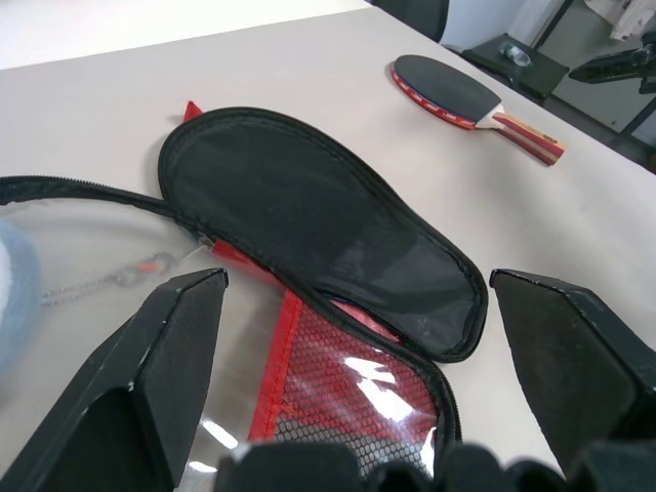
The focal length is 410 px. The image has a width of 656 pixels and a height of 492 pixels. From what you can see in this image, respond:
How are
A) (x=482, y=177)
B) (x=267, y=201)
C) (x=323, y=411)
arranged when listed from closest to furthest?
1. (x=323, y=411)
2. (x=267, y=201)
3. (x=482, y=177)

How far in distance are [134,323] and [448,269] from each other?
9.75 inches

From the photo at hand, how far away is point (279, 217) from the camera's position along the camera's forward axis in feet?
0.81

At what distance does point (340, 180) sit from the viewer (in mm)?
301

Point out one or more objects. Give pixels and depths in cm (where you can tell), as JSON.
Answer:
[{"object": "table tennis paddle", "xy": [452, 91], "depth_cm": 52.0}, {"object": "unzipped case", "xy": [317, 230]}]

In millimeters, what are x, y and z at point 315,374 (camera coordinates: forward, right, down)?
(174, -5, 55)

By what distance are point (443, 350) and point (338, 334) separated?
7.0 centimetres

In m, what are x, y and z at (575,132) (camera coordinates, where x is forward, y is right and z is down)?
(0.592, 0.369, -0.172)

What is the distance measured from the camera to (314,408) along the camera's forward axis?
6.41 inches

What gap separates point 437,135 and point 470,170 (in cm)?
5.9

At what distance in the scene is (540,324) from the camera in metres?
0.08

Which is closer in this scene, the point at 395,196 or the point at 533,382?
the point at 533,382

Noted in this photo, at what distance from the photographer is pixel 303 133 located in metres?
0.32

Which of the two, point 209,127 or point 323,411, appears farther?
point 209,127

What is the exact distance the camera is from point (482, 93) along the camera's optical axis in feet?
1.80

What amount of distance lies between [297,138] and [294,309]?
16.6 cm

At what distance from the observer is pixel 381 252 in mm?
271

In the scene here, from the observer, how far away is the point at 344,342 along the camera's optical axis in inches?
7.69
